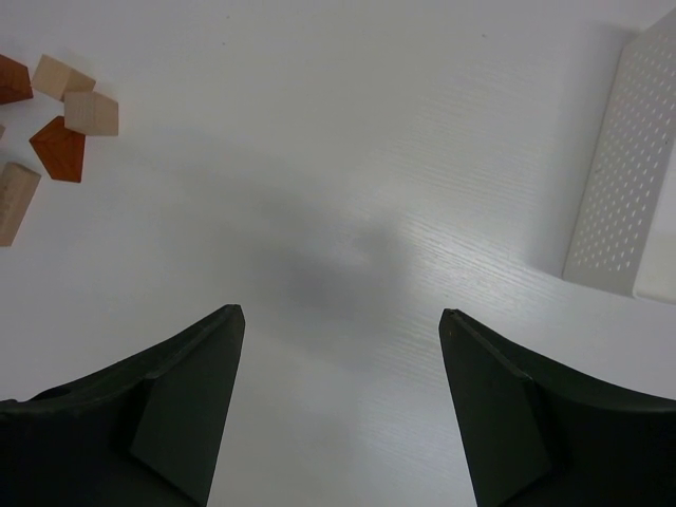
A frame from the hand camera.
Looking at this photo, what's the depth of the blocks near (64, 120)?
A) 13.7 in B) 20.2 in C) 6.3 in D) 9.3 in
A) 13.7 in
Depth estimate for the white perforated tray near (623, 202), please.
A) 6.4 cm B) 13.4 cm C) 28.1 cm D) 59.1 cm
C) 28.1 cm
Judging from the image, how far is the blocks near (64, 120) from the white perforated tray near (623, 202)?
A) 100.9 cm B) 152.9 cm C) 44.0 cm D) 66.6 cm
C) 44.0 cm
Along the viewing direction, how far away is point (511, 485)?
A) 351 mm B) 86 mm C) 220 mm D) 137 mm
B) 86 mm
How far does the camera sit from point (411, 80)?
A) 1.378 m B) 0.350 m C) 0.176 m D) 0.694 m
B) 0.350 m
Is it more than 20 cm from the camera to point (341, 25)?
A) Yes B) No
A) Yes
